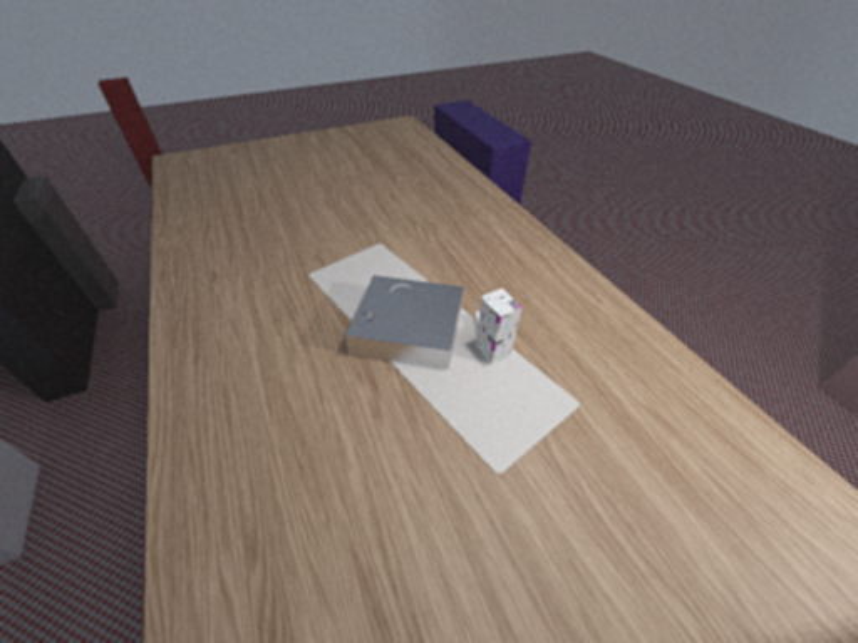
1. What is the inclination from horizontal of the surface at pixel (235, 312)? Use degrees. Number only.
0
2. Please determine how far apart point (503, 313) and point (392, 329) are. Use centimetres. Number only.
21
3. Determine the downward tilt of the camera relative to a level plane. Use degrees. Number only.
45
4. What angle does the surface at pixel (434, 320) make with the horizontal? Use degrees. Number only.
0
